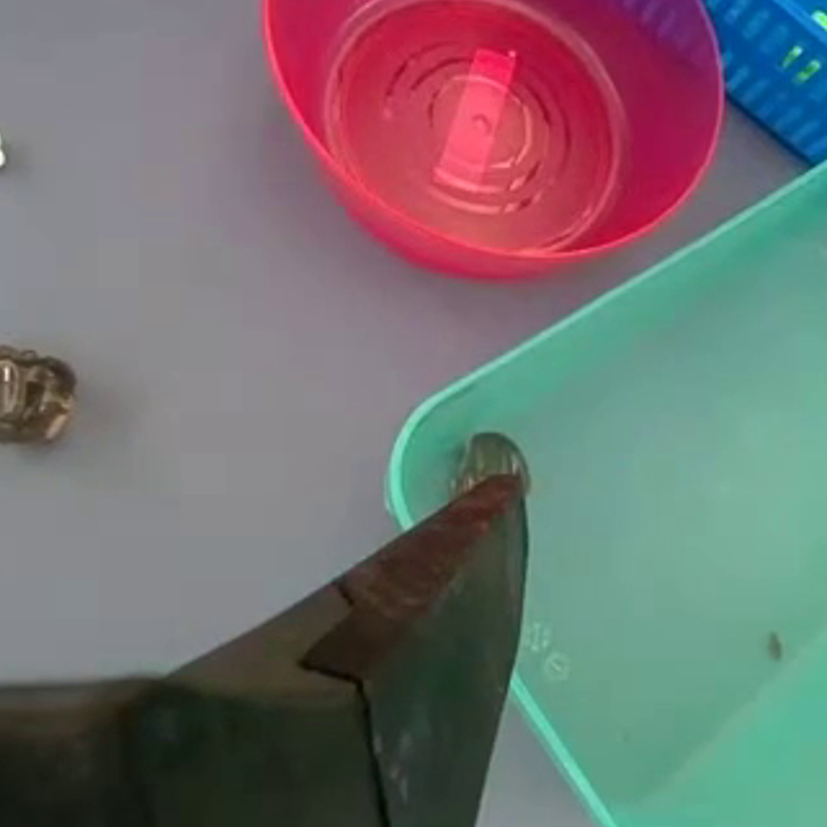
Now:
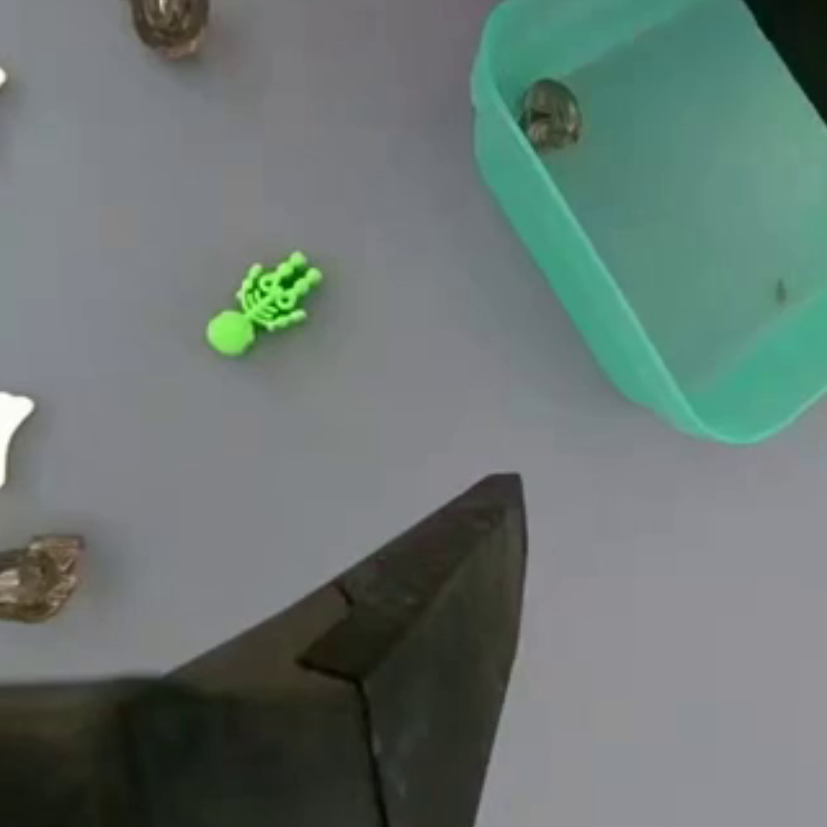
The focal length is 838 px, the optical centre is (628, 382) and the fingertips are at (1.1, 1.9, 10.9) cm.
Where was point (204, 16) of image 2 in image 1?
[67, 400]
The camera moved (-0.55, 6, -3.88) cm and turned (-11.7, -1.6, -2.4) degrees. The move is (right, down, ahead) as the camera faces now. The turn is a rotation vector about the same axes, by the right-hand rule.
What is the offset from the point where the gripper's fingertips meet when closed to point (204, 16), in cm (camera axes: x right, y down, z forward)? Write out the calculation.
In image 1: (67, 400)
Lens distortion: small
Without the rotation = (67, 400) rotated by (11.7, 1.6, 2.4) degrees = (93, 205)
Disparity in y = 205 - 16 = 189 px
Pixels from centre = 205 - 382 = -177 px
Depth = (focal length * move down - pixels from centre * move ahead) / disparity = (838 * 6 - (-177) * (-3.88)) / 189 = (5028 - 686.76) / 189 = 4341.24 / 189 = 23.0 cm
Right of the camera ≈ -11.8 cm
Down from the camera ≈ -10.1 cm
Offset = (right, down, depth) - fingertips = (-11.8, -10.1, 23.0) - (1.1, 1.9, 10.9) = (-12.9, -12.0, 12.1) cm
Would the fingertips close on that exact spot? no
